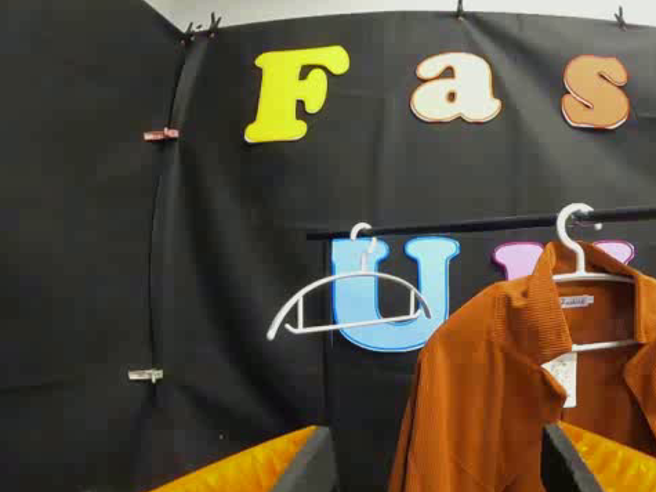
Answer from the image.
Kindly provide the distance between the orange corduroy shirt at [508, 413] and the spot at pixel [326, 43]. around 1164 millimeters
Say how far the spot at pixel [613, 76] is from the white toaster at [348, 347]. not visible
